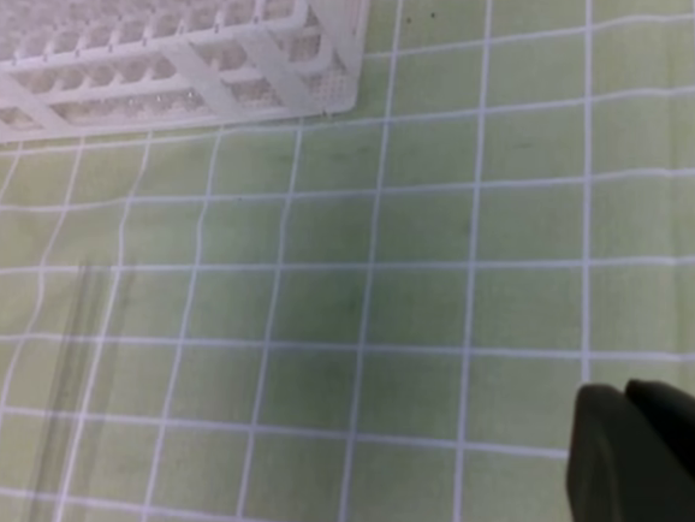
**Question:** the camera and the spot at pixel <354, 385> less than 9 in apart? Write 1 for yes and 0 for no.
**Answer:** 0

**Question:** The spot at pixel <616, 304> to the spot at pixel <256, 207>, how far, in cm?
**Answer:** 18.1

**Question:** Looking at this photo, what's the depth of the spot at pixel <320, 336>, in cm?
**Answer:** 33.7

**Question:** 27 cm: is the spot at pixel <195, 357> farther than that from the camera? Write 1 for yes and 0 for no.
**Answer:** 1

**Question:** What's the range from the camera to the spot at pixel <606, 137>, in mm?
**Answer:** 327

